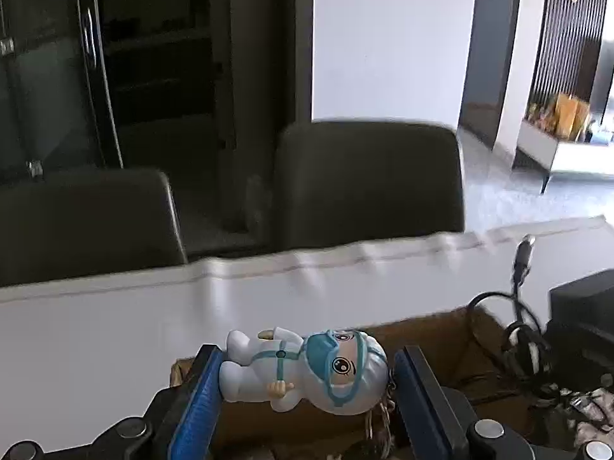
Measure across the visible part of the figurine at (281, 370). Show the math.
Physical span ≈ 4.9 cm
Endpoints: (220, 369), (388, 373)
Span in the image = sqrt((388 - 220)^2 + (373 - 369)^2) = 168 px
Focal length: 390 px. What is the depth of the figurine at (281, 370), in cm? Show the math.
Depth = focal length * physical span / span in the image = 390 * 4.9 / 168 = 11.4 cm
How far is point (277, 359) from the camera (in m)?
0.109
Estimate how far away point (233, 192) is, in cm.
168.2
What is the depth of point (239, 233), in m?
1.803
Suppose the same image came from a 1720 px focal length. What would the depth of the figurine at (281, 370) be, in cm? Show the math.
Depth = focal length * physical span / span in the image = 1720 * 4.9 / 168 = 50.2 cm
